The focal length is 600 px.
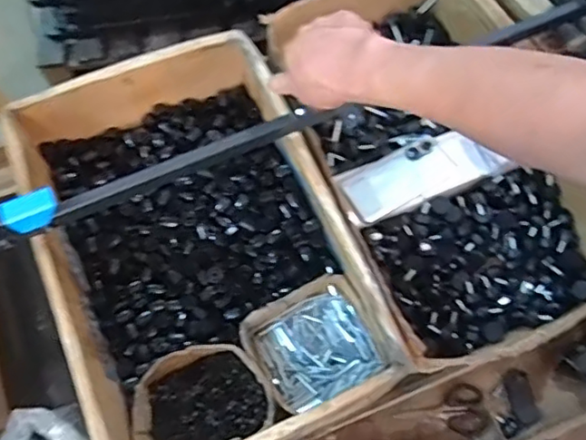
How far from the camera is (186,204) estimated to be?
88.8 centimetres

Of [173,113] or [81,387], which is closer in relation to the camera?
[81,387]

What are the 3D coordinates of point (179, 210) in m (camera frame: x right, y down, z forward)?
(-0.167, -0.014, 0.892)

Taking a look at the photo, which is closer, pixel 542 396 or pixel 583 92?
pixel 583 92

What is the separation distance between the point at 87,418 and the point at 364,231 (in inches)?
16.46

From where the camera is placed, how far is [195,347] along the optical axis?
78.2 centimetres

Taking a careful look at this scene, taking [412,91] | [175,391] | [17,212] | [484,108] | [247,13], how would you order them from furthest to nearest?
[247,13]
[175,391]
[17,212]
[412,91]
[484,108]

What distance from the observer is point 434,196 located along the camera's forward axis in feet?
2.83

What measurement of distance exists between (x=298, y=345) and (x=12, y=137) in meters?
0.46

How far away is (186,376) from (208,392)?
1.54 inches

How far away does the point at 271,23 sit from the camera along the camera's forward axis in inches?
35.22

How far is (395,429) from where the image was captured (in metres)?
0.84

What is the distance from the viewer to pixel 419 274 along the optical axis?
0.85 meters

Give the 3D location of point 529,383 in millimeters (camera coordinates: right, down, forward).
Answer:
(343, 236, 862)

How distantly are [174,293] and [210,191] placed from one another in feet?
0.51

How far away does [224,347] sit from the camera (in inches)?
30.60

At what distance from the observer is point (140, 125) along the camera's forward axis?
2.988ft

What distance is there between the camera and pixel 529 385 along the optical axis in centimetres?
86.1

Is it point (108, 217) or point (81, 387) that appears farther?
point (108, 217)

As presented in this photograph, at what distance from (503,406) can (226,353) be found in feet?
1.33

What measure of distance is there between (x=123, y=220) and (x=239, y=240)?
0.540ft

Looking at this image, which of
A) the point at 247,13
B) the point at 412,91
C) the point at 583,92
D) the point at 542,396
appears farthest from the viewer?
the point at 247,13

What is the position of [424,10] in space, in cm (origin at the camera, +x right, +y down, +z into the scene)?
(22.0, -34.9, 98.3)
